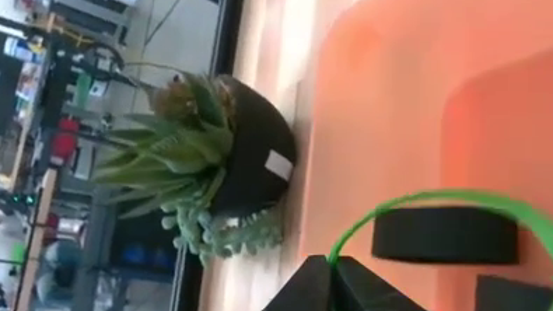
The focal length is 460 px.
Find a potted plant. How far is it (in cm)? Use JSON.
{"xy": [203, 163], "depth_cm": 26.4}
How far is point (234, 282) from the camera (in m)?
0.360
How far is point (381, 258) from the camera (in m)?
0.178
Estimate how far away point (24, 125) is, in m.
2.882
